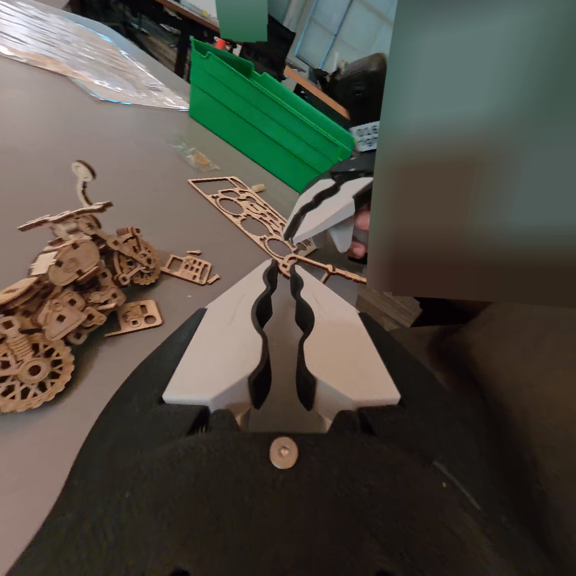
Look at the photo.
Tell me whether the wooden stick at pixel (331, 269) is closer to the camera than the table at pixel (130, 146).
yep

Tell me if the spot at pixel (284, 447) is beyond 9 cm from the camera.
nope

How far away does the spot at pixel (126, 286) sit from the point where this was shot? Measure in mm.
162 mm

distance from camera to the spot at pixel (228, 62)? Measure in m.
0.455 m

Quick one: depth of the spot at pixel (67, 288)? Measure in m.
0.128 m

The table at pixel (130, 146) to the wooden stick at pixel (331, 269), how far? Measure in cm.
28.8 cm

